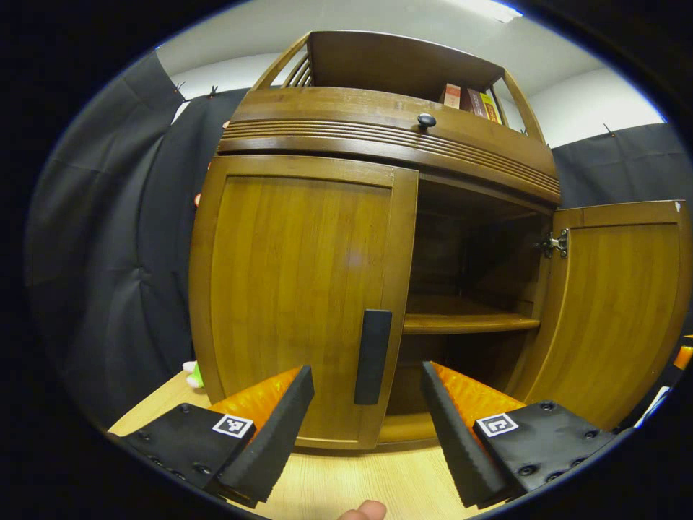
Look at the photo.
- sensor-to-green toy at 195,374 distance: 46.9 centimeters
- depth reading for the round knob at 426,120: 24.7 centimeters
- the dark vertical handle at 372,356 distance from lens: 24.7 centimeters
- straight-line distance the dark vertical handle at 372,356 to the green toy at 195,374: 56.2 centimeters
